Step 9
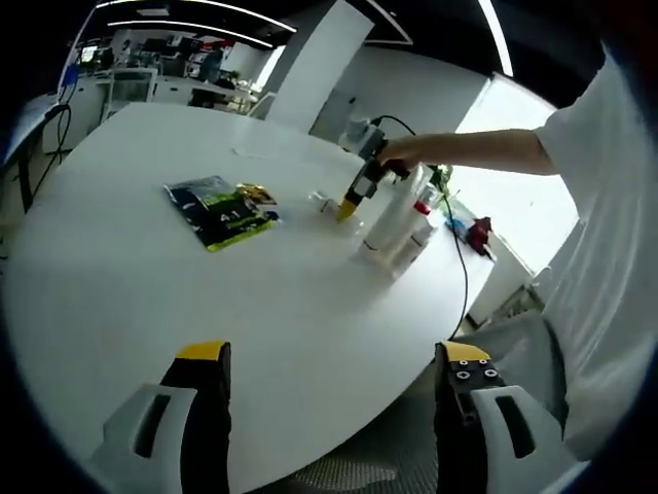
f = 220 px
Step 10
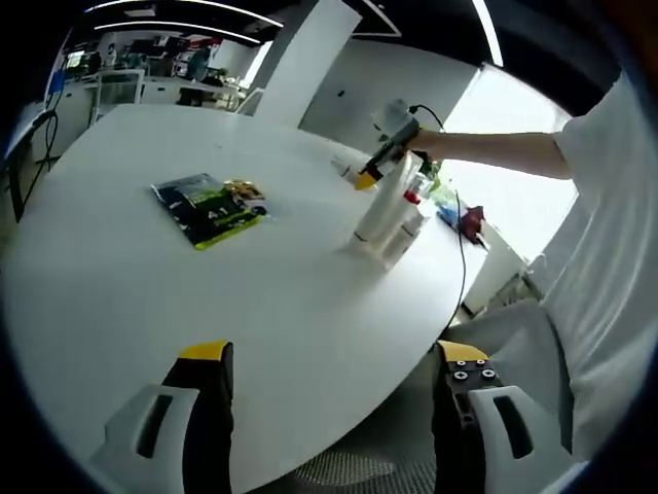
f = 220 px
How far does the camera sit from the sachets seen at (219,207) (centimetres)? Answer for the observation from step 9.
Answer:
About 28.6 centimetres.
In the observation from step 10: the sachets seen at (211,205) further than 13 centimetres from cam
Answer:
Yep.
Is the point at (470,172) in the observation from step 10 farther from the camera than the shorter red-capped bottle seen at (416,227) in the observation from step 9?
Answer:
Yep.
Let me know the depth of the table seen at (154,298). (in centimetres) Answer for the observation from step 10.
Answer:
About 14.6 centimetres.
